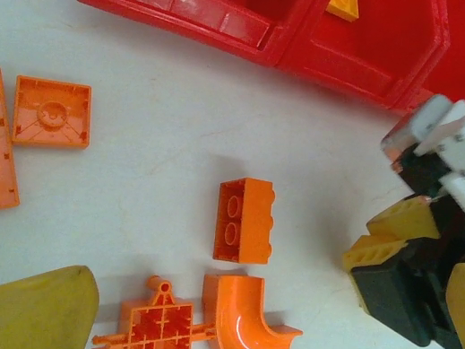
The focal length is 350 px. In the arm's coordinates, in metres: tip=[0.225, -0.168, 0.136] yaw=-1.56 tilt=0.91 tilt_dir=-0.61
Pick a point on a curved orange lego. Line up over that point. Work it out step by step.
Curved orange lego: pixel (245, 343)
Spot straight below the gripper: (134, 262)
Offset right in the image ≈ 0.064 m
Offset up in the image ≈ -0.047 m
Image right, in the arm's axes = (cos(yaw), sin(yaw)) = (cos(-1.56), sin(-1.56)) = (0.011, -1.000)
Image up, in the arm's axes = (-sin(yaw), cos(yaw)) = (1.000, 0.011)
Move = offset right × image right + offset up × image up = 0.064 × (0.011, -1.000) + (-0.047) × (1.000, 0.011) = (-0.046, -0.065) m
Goal = tip + move = (0.225, -0.168) + (-0.046, -0.065) = (0.179, -0.233) m
Distance to move = √((-0.046)² + (-0.065)²) = 0.080 m
Lined up to begin with (within 0.02 m)? 0.080 ≥ 0.02, so no
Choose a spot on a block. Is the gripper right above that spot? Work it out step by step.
Block: pixel (343, 4)
Spot straight below the gripper: (134, 262)
Offset right in the image ≈ 0.158 m
Offset up in the image ≈ 0.215 m
Image right, in the arm's axes = (cos(yaw), sin(yaw)) = (cos(-1.56), sin(-1.56)) = (0.011, -1.000)
Image up, in the arm's axes = (-sin(yaw), cos(yaw)) = (1.000, 0.011)
Move = offset right × image right + offset up × image up = 0.158 × (0.011, -1.000) + 0.215 × (1.000, 0.011) = (0.217, -0.156) m
Goal = tip + move = (0.225, -0.168) + (0.217, -0.156) = (0.442, -0.324) m
Distance to move = √(0.217² + (-0.156)²) = 0.267 m
Lined up (within 0.02 m)? 0.267 ≥ 0.02, so no
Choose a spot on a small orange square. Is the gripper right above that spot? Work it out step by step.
Small orange square: pixel (51, 108)
Spot straight below the gripper: (134, 262)
Offset right in the image ≈ -0.049 m
Offset up in the image ≈ 0.076 m
Image right, in the arm's axes = (cos(yaw), sin(yaw)) = (cos(-1.56), sin(-1.56)) = (0.011, -1.000)
Image up, in the arm's axes = (-sin(yaw), cos(yaw)) = (1.000, 0.011)
Move = offset right × image right + offset up × image up = -0.049 × (0.011, -1.000) + 0.076 × (1.000, 0.011) = (0.075, 0.050) m
Goal = tip + move = (0.225, -0.168) + (0.075, 0.050) = (0.300, -0.118) m
Distance to move = √(0.075² + 0.050²) = 0.090 m
Lined up (within 0.02 m)? 0.090 ≥ 0.02, so no
